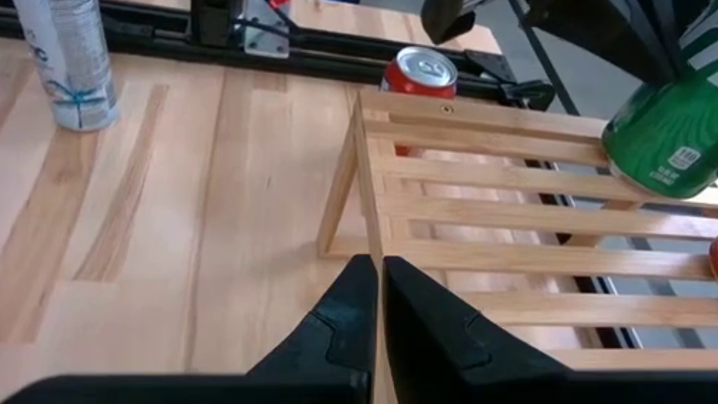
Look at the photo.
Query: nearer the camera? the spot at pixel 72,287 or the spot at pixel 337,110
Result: the spot at pixel 72,287
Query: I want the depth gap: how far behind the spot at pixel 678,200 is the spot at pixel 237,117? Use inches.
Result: approximately 7.9 inches
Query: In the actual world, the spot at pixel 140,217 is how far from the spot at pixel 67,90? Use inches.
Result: approximately 4.9 inches
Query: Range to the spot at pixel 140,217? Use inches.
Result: approximately 15.1 inches
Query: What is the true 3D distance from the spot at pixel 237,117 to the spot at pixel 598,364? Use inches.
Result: approximately 15.7 inches
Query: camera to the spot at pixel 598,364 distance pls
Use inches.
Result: approximately 7.9 inches
